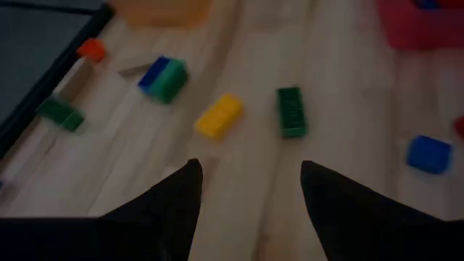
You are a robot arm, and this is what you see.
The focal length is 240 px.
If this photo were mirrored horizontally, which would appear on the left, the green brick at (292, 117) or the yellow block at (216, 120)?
the green brick
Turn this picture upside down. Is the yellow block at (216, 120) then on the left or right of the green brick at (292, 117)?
right
